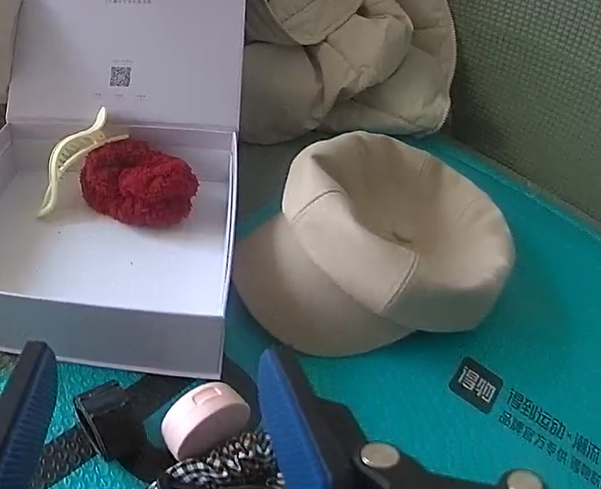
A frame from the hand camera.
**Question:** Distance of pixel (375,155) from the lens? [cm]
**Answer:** 45.5cm

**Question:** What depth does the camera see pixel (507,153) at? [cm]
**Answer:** 64.6cm

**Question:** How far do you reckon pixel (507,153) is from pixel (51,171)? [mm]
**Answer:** 556mm

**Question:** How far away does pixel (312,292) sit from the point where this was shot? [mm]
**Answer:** 353mm

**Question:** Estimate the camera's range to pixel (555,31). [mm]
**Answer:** 536mm

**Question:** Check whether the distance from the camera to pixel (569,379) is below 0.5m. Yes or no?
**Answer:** Yes

